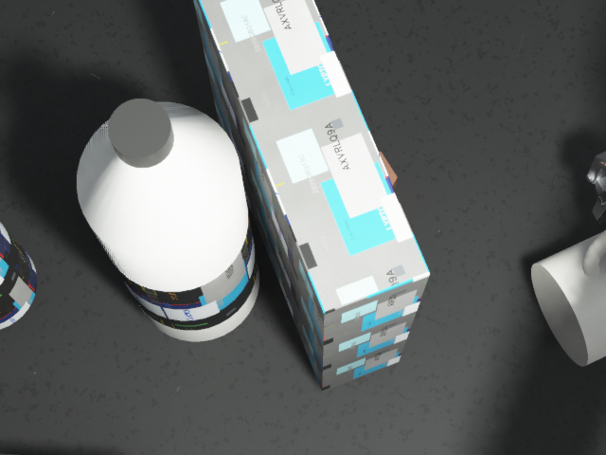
Seen from the camera, point [268, 43] lies at a depth of 0.681 m.
A string stretched from the bottle at [172, 216] to point [279, 230] would measure 0.087 m.
Measured from the camera, the box at [314, 184] is 0.660 m away.
